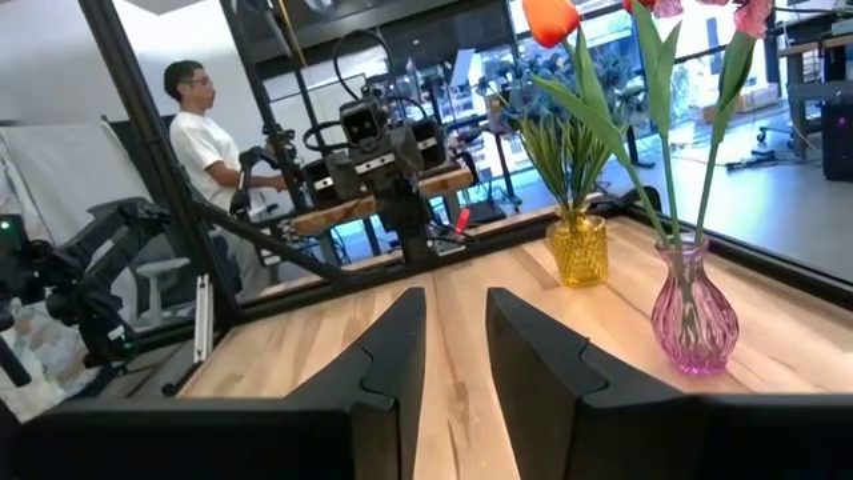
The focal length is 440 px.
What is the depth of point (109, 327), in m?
0.798
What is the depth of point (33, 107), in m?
3.011
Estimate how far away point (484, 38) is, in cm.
447.7
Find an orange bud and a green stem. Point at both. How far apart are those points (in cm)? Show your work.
Orange bud: pixel (561, 20), depth: about 32.3 cm
Green stem: pixel (715, 146), depth: about 30.2 cm
Offset in the image plane: about 14.1 cm
Depth offset = 32.3 - 30.2 = 2.1 cm
Distance = sqrt(offset in the image plane^2 + depth offset^2) = sqrt(14.1^2 + 2.1^2) = 14.3 cm
